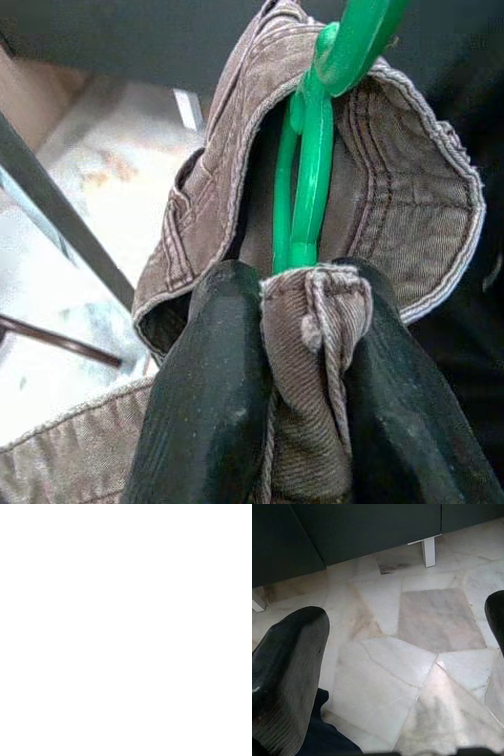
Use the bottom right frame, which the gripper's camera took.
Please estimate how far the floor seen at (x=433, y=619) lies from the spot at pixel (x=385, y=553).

38.3 centimeters

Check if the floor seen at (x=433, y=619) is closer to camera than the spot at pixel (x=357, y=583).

Yes

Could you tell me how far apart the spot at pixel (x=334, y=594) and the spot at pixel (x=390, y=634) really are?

29.8 centimeters

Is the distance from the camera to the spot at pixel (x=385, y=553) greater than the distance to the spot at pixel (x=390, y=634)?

Yes

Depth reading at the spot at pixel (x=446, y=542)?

96.8 centimeters

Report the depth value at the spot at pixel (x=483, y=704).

66.4 centimeters

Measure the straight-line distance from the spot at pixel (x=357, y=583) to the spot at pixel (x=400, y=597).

19.6 centimeters

